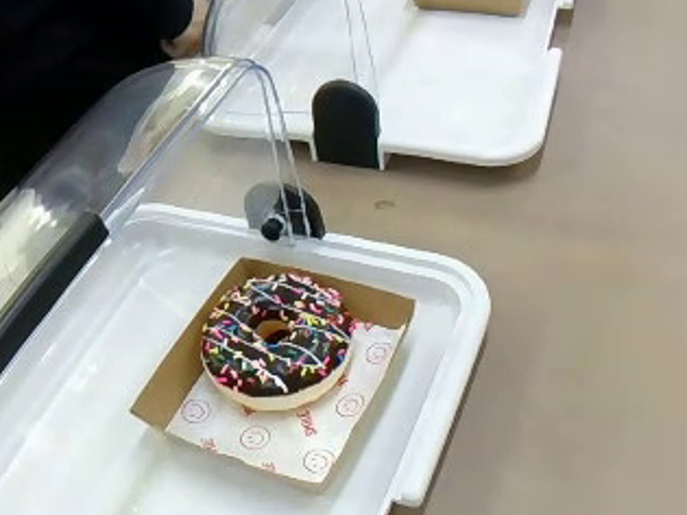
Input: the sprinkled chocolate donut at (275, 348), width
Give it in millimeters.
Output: 89mm
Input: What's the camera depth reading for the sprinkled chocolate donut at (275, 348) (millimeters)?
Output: 470mm
